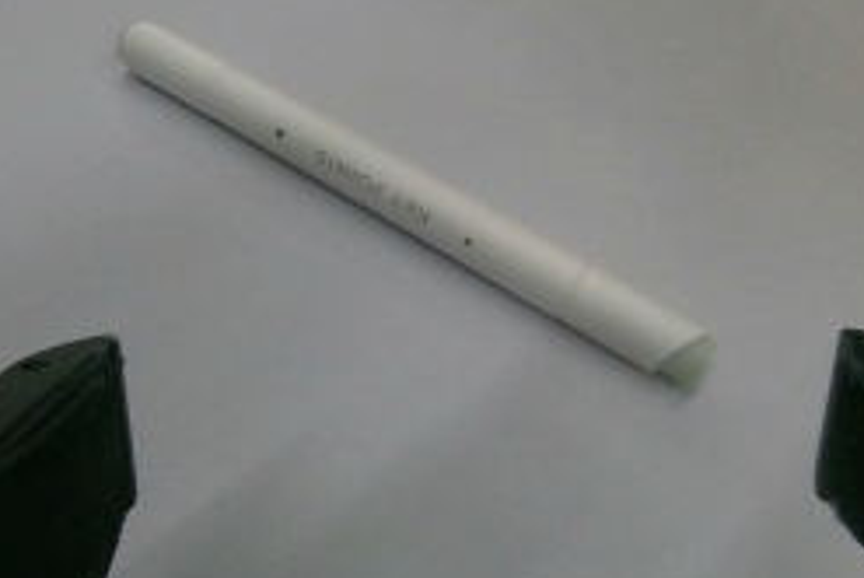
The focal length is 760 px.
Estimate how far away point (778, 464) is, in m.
0.143
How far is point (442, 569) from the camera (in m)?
0.125
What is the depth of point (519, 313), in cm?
15.6
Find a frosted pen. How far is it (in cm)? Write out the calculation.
Location: (491, 243)
Endpoints: (120, 36), (705, 366)
Size in pixels = √((705 - 120)² + (366 - 36)²) = 672 px
Actual size ≈ 14.5 cm
Depth = focal length · actual size / size in pixels = 760 · 14.5 / 672 = 16.4 cm
